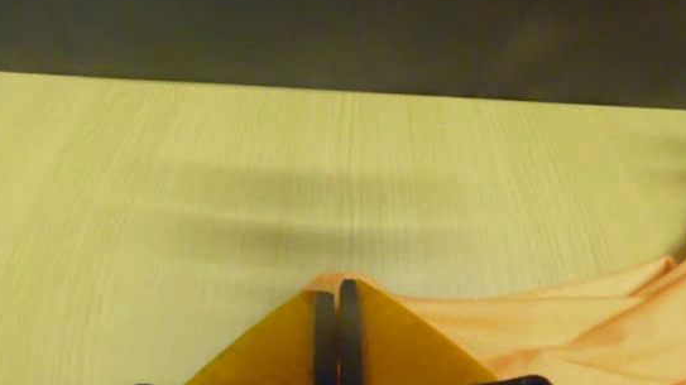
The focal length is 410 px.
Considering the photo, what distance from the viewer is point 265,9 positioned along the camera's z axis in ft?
0.716

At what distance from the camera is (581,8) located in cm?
21.3

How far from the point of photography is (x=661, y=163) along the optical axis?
287 millimetres

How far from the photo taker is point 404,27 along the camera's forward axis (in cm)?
23.2

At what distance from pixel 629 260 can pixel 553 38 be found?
0.190 m

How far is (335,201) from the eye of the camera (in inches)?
9.88

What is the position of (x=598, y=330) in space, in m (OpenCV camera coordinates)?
(0.146, 0.103, 0.192)

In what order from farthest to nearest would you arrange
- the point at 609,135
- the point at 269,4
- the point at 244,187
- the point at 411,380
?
the point at 609,135
the point at 244,187
the point at 269,4
the point at 411,380

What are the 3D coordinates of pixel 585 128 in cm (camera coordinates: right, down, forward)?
(21.1, -5.1, 30.3)

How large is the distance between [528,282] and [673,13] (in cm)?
25.7

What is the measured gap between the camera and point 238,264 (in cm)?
22.0

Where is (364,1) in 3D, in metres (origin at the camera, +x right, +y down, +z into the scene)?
(0.013, -0.127, 0.214)

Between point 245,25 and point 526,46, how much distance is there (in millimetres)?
194

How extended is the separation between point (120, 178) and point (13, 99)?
0.164m

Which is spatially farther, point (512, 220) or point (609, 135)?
point (609, 135)

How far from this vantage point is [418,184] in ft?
0.865

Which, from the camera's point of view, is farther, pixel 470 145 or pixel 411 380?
pixel 470 145

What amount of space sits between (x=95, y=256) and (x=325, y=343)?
0.169 meters

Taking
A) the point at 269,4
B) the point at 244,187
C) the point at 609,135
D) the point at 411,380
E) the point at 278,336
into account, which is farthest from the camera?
the point at 609,135

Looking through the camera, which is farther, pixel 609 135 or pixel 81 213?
pixel 609 135

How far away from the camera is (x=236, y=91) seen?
0.955 feet

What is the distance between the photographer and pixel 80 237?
212 millimetres

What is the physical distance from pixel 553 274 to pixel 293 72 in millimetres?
234
